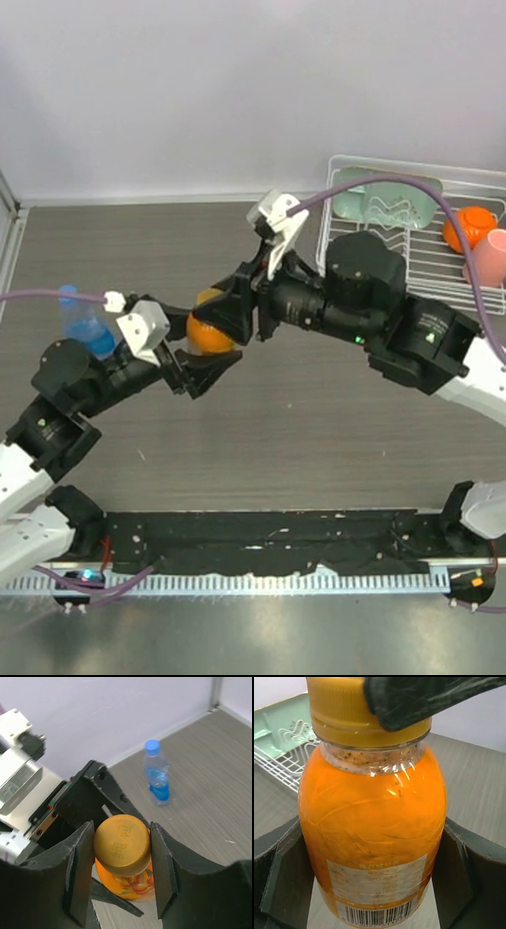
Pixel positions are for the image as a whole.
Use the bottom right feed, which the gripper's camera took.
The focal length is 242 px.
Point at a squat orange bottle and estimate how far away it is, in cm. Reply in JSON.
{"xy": [371, 830], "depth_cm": 8.1}
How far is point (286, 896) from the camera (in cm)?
8.5
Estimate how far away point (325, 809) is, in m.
0.083
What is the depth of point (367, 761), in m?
0.079
